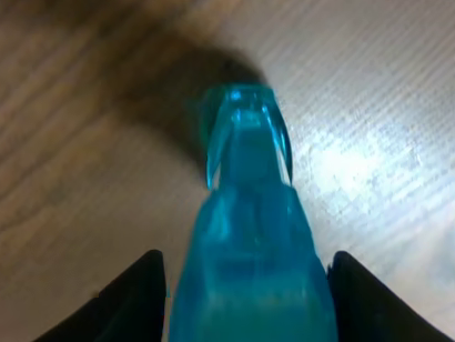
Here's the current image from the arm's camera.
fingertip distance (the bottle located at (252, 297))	2 centimeters.
